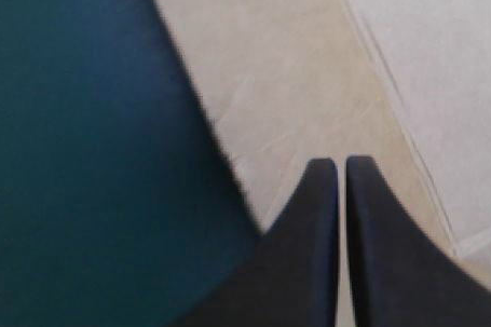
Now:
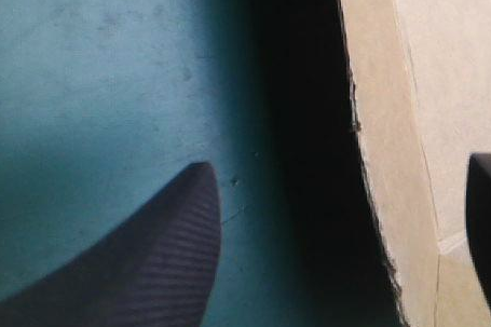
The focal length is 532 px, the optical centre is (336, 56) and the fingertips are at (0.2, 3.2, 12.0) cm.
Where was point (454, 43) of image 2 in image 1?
[442, 27]
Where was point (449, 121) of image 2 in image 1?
[449, 113]
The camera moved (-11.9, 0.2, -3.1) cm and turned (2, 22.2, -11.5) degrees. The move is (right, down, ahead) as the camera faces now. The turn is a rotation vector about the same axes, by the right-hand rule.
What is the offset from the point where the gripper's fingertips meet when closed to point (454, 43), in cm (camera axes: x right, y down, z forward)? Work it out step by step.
In image 1: (442, 27)
Lens distortion: small
Corrected for the turn = (442, 27) rotated by (-2, -22.2, 11.5) degrees = (236, 47)
Parallax in x = 236 - 454 = -218 px
Pixels from centre = 236 - 336 = -100 px
Depth = (focal length · move right - pixels from centre · move ahead) / parallax = (532 · (-11.9) - (-100) · (-3.1)) / (-218) = (-6330.8 - 310) / (-218) = -6640.8 / (-218) = 30.5 cm
Right of the camera = (x - centre x) · depth / focal length = (454 - 336) · 30.5 / 532 = 6.8 cm
Down from the camera = (y - centre y) · depth / focal length = (43 - 56) · 30.5 / 532 = -0.7 cm
From the fingertips = (right, down, depth) - fingertips = (6.8, -0.7, 30.5) - (0.2, 3.2, 12.0) = (6.6, -3.9, 18.5) cm
Between the fingers? no
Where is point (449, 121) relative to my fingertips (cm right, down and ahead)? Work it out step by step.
In image 1: (449, 113)
Lens distortion: small
Corrected for the turn = (449, 113) rotated by (-2, -22.2, 11.5) degrees = (226, 132)
Parallax in x = 226 - 449 = -223 px
Pixels from centre = 226 - 336 = -110 px
Depth = (focal length · move right - pixels from centre · move ahead) / parallax = (532 · (-11.9) - (-110) · (-3.1)) / (-223) = (-6330.8 - 341) / (-223) = -6671.8 / (-223) = 29.9 cm
Right of the camera = (x - centre x) · depth / focal length = (449 - 336) · 29.9 / 532 = 6.4 cm
Down from the camera = (y - centre y) · depth / focal length = (121 - 56) · 29.9 / 532 = 3.7 cm
From the fingertips = (right, down, depth) - fingertips = (6.4, 3.7, 29.9) - (0.2, 3.2, 12.0) = (6.2, 0.5, 17.9) cm
Between the fingers? no
